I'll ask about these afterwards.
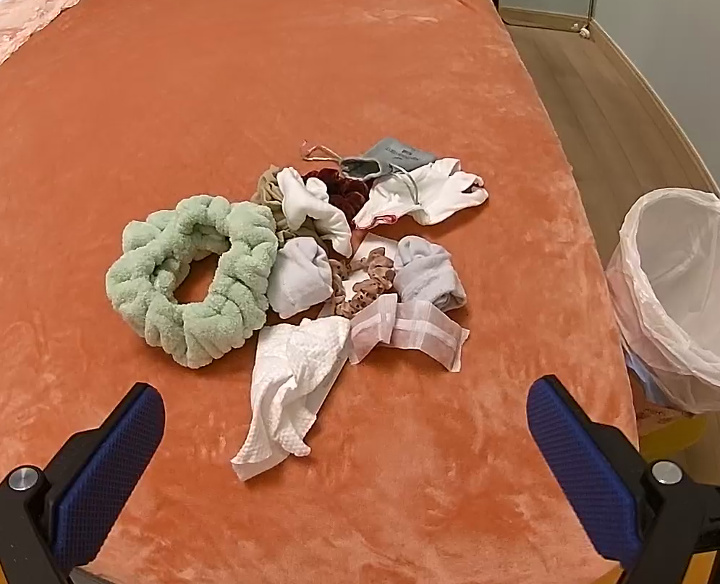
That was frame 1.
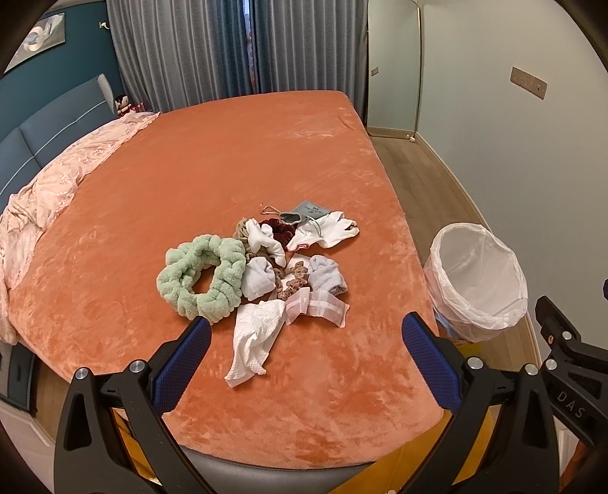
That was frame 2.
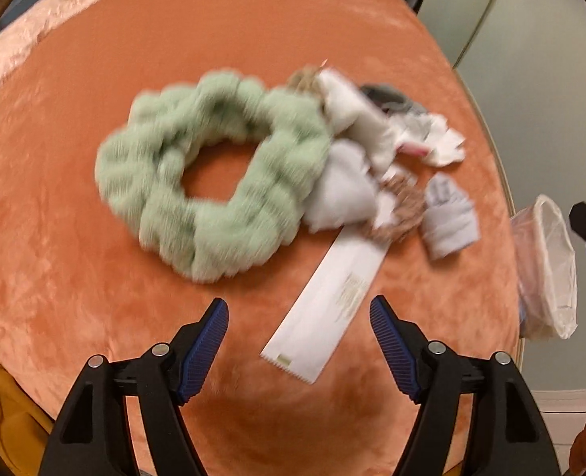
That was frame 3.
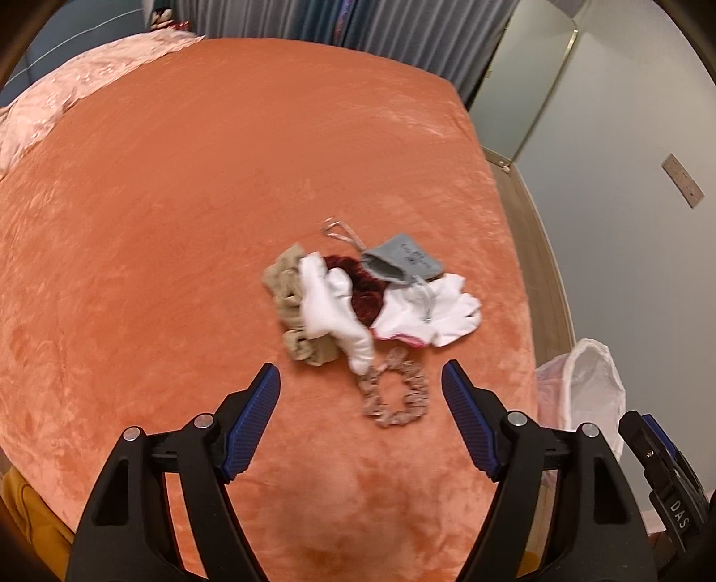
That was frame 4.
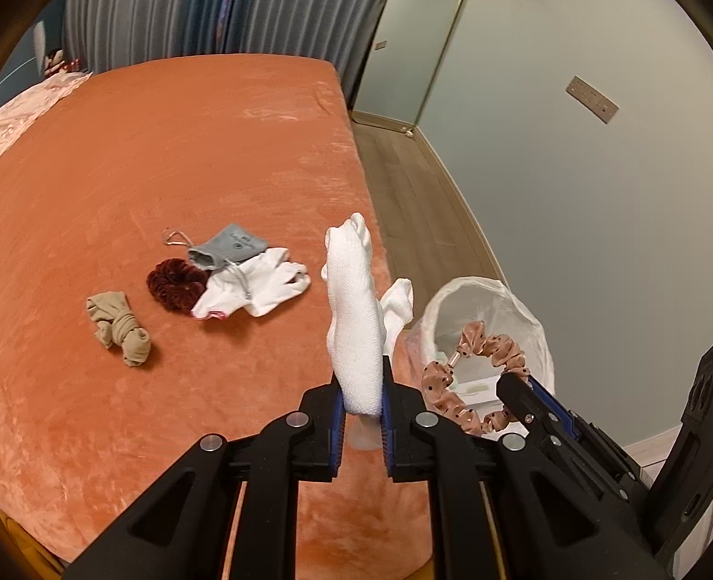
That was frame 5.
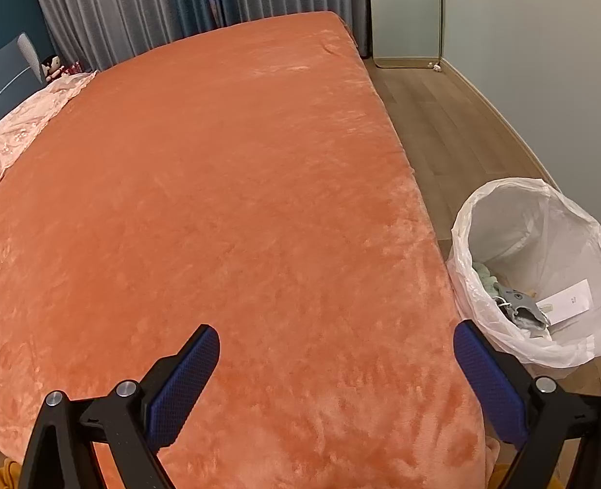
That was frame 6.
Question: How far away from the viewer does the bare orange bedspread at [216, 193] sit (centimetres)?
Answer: 41.9

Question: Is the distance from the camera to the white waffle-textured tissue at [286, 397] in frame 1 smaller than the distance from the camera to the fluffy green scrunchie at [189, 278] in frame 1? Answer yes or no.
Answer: Yes

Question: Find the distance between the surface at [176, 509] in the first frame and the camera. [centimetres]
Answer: 29.9

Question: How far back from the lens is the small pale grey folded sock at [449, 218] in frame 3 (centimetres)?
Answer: 17.5

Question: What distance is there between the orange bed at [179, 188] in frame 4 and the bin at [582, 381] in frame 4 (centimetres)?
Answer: 75.9

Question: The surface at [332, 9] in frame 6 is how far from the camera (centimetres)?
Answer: 146.2

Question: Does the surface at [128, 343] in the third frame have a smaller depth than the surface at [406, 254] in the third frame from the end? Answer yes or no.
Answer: Yes

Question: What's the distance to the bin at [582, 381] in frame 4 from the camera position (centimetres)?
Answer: 37.7

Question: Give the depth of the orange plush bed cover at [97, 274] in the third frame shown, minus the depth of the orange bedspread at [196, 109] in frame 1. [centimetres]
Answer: -45.2

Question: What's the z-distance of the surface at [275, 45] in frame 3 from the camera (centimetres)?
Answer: 29.0

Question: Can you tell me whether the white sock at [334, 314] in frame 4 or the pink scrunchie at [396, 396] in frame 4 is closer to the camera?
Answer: white sock

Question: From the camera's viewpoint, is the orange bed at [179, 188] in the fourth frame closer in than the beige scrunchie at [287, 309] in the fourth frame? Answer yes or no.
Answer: No

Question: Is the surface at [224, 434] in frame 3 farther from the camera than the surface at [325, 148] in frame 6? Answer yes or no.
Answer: No

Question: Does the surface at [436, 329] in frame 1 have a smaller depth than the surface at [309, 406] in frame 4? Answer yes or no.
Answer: No

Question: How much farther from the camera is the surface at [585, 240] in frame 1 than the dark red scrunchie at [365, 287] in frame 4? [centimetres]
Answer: 14.6

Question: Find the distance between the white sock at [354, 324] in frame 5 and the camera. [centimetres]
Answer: 11.2

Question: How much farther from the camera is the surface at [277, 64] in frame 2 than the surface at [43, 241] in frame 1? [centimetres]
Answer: 103.0

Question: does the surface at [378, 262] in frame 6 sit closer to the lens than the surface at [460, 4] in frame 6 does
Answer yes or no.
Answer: Yes

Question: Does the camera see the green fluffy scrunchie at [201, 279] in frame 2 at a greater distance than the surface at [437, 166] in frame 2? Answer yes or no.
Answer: No

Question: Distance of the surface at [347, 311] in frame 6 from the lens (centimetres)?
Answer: 28.6

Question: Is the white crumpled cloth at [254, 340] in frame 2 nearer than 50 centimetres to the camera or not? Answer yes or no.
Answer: Yes

